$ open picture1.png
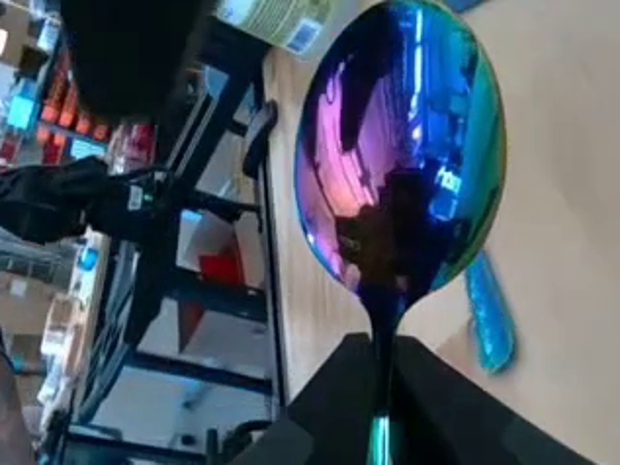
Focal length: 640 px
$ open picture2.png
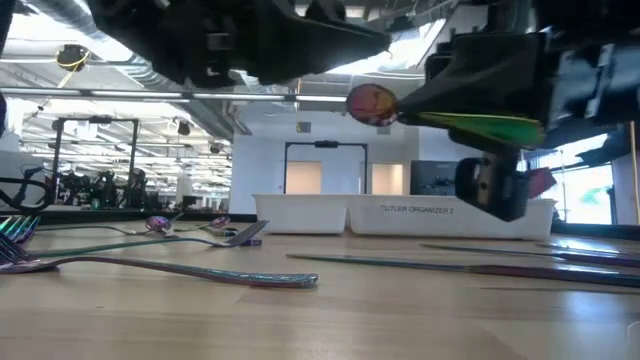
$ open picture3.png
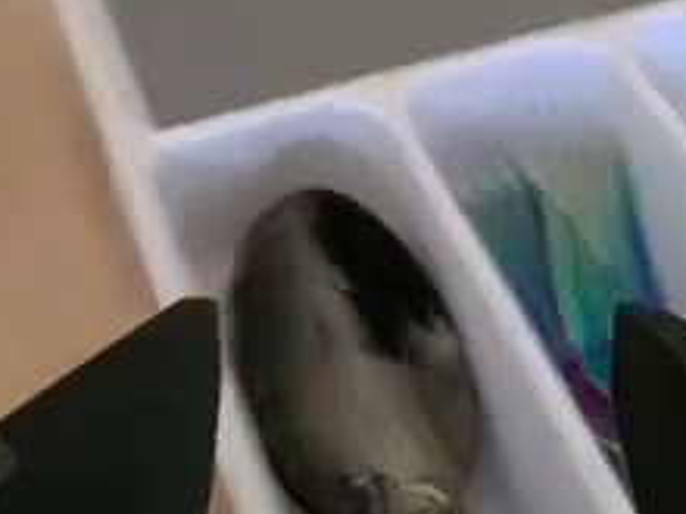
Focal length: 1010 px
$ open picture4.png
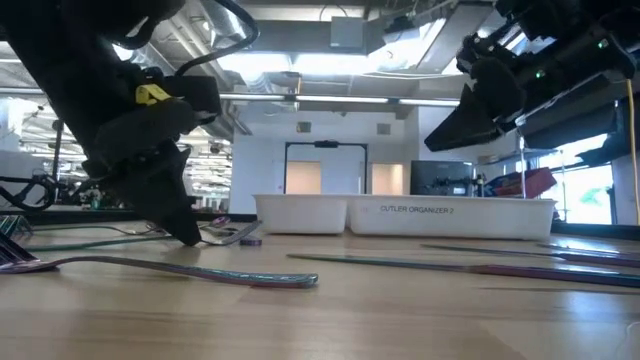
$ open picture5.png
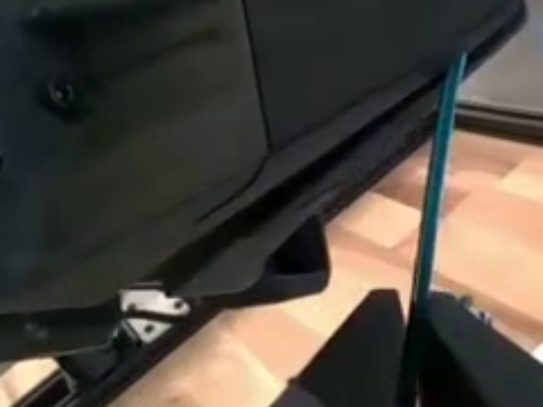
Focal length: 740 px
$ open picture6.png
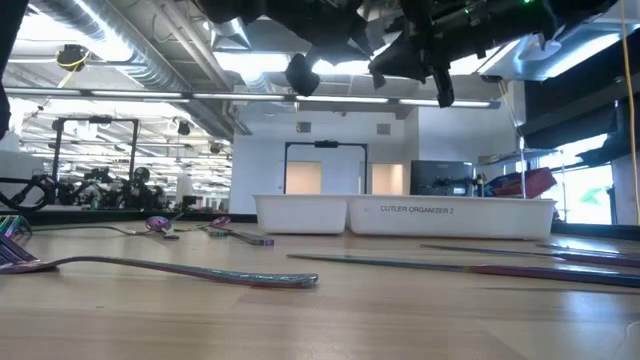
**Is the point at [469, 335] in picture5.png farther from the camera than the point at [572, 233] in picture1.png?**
No

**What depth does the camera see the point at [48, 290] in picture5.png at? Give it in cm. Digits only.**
10.3

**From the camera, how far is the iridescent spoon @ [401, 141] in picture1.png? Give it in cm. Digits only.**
9.0

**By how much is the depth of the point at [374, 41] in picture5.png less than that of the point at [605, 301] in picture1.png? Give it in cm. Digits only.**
7.5

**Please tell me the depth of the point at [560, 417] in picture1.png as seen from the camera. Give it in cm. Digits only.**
17.7

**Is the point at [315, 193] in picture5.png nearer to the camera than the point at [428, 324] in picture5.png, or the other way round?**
point at [428, 324] in picture5.png

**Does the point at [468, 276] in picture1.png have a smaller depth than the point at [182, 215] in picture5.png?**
No

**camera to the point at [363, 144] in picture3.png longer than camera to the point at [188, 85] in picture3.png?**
No

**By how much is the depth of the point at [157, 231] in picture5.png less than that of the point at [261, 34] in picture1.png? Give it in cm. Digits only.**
31.4

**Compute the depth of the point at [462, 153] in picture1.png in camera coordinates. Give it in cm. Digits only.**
9.0

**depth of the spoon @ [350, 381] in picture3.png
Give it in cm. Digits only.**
20.0

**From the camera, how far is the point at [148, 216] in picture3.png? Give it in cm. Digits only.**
20.5

